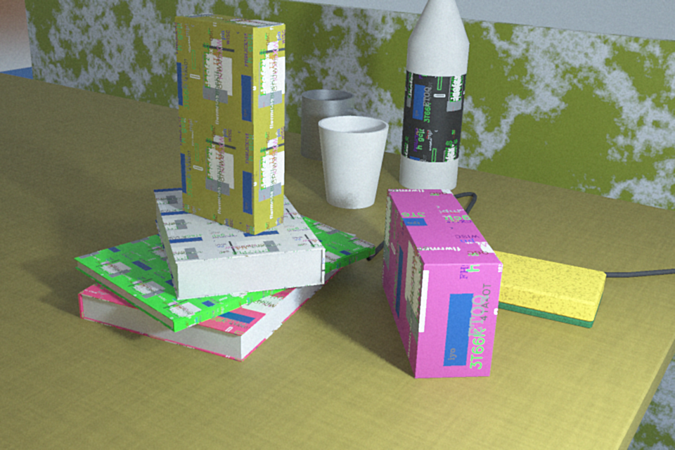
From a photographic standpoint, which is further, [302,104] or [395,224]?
[302,104]

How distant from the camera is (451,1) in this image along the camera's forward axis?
963mm

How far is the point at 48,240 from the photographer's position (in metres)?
0.841

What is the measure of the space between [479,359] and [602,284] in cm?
18.5

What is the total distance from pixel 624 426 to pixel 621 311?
187 millimetres

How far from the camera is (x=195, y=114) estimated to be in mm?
695

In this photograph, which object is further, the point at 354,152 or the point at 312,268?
the point at 354,152

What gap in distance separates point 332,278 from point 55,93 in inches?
36.55

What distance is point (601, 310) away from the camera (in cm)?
73.0

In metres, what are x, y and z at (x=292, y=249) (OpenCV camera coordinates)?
(-0.038, 0.020, 0.667)

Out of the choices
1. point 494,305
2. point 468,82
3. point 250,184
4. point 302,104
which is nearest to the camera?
point 494,305

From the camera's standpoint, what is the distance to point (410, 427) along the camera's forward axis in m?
0.555

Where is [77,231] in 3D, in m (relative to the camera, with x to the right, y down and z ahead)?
(-0.283, 0.007, 0.865)

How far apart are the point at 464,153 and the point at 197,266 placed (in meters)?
0.931

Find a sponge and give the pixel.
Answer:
(550, 290)

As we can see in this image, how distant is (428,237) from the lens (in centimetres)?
62.6

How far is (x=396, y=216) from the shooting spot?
0.684 meters

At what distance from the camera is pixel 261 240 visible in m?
0.682
